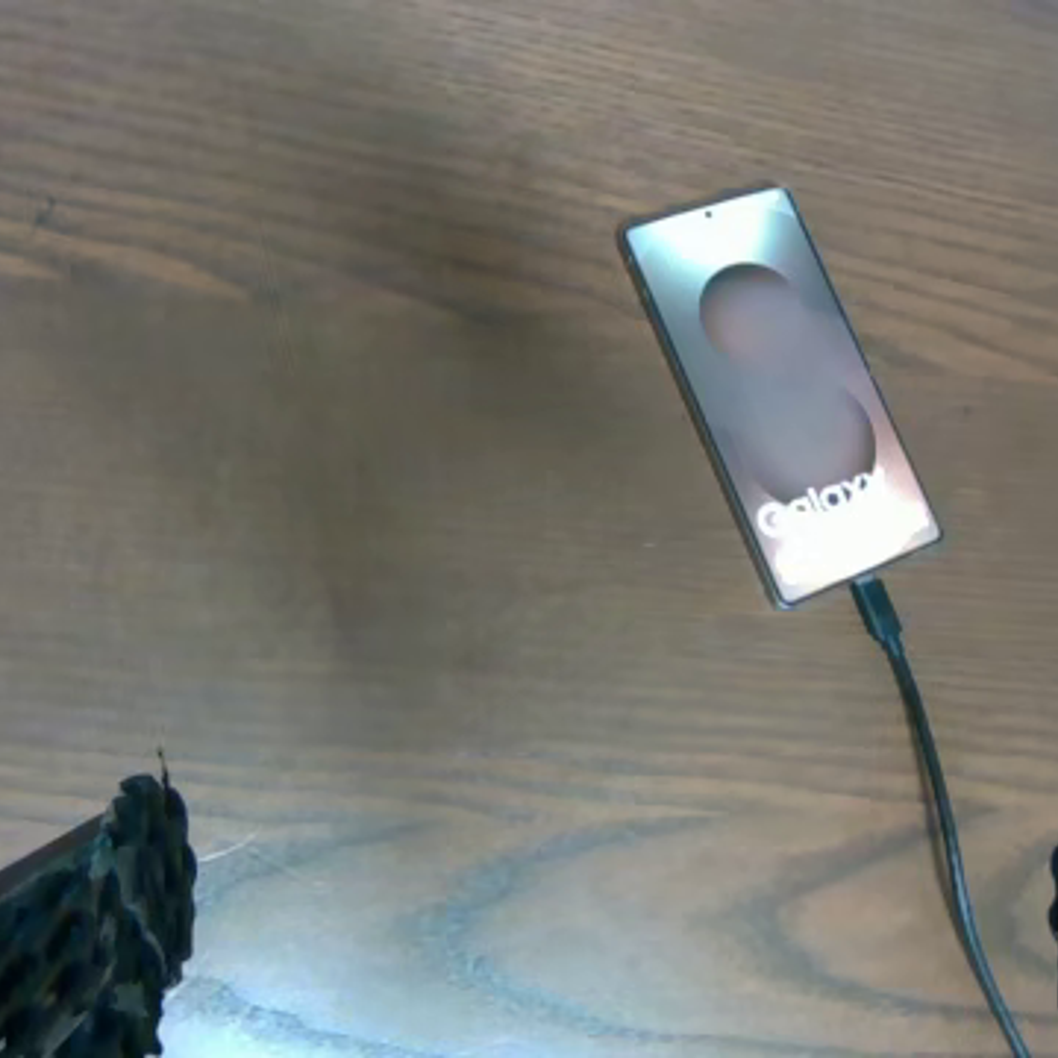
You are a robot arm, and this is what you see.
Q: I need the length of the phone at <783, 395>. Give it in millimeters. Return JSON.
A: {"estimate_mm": 160}
